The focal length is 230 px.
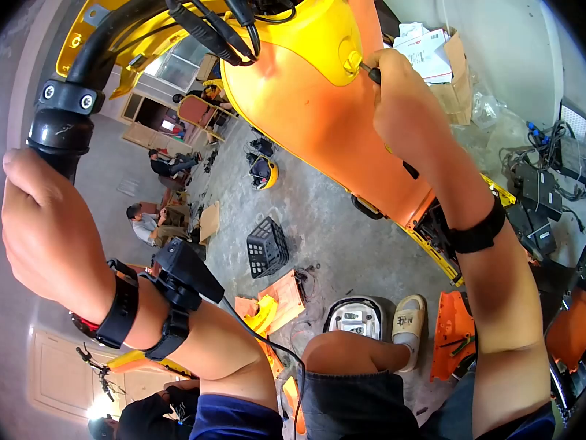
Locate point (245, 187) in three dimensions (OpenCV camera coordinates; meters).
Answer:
(-0.403, -0.285, 1.902)

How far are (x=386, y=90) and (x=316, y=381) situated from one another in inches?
16.62

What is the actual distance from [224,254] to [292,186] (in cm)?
80.9

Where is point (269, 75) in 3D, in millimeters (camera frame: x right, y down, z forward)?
(-22, -145, 192)

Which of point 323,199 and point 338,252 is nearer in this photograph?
point 338,252

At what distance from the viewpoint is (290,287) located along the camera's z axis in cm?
109.4

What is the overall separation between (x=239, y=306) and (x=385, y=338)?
3.047 ft

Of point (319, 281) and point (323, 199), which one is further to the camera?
point (323, 199)

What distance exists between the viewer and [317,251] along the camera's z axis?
3.671 feet

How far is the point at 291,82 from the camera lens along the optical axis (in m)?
0.204

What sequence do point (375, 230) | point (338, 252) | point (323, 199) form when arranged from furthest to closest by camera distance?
1. point (323, 199)
2. point (338, 252)
3. point (375, 230)

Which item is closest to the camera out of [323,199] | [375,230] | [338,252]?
[375,230]

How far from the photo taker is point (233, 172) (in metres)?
2.232

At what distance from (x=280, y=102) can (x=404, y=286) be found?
772 millimetres

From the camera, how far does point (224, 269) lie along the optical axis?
1.693m

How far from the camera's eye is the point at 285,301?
1.080 meters

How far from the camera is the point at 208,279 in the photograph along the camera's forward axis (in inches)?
7.30

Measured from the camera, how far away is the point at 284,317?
3.493ft

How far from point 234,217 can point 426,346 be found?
1655mm

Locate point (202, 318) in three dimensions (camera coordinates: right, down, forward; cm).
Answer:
(-8.4, 9.1, 18.3)

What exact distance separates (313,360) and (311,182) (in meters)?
1.072

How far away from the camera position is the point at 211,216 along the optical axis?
85.46 inches

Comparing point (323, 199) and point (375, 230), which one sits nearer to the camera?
point (375, 230)
